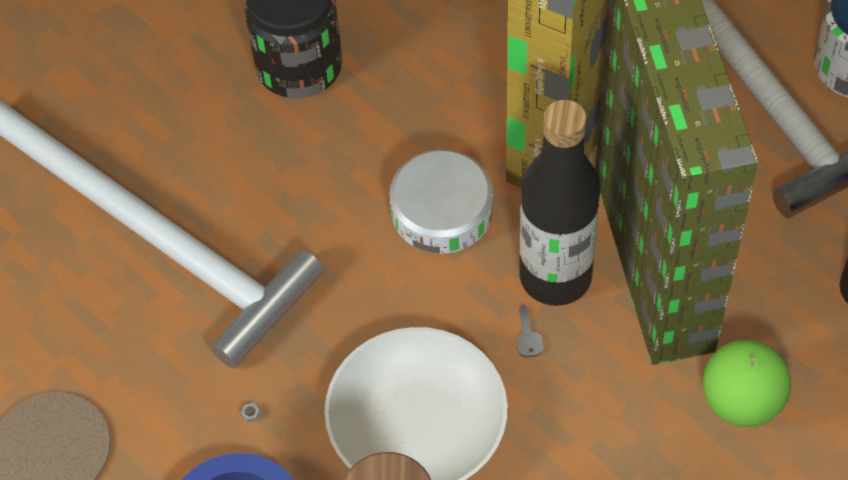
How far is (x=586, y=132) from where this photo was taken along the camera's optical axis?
5.123ft

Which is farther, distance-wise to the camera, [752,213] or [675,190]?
[752,213]

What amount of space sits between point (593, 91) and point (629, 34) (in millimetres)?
179

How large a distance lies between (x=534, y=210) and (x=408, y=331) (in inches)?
6.11

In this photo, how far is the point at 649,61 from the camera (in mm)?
1313

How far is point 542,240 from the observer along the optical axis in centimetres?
145.7

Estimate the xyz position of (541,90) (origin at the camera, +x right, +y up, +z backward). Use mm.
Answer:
(90, 115, -1460)

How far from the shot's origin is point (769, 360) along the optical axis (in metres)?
1.45

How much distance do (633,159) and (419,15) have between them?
1.134 feet

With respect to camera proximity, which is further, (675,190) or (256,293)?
(256,293)

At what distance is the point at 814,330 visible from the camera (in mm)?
1524

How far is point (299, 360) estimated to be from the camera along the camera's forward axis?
1.52 m

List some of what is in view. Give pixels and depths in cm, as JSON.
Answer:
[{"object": "bowl", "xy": [418, 402], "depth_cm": 149.9}, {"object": "box", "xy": [672, 171], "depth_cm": 129.4}]

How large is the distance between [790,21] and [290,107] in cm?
44.8

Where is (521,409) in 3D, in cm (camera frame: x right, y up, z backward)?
(7.7, -13.4, -149.7)

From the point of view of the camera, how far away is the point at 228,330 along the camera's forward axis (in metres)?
1.51

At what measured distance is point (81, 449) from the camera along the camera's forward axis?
4.881 ft
